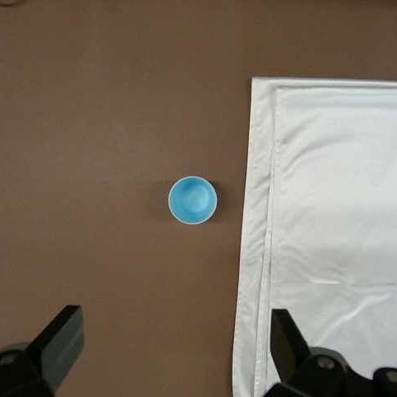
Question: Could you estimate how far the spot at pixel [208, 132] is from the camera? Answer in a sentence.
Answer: I'd say 58.1 centimetres.

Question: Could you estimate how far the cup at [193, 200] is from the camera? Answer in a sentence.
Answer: I'd say 58.5 centimetres.

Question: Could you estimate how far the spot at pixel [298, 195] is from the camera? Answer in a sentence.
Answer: I'd say 57.8 centimetres.

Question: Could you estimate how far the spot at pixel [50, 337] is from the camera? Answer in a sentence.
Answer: I'd say 12.0 centimetres.

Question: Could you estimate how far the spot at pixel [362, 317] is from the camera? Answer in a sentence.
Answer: I'd say 58.3 centimetres.

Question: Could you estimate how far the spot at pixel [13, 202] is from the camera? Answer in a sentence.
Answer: I'd say 60.0 centimetres.

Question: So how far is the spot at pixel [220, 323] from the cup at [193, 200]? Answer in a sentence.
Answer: It comes to 23.5 centimetres.

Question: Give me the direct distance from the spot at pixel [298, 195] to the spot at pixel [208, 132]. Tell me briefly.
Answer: Best guess: 19.8 centimetres.

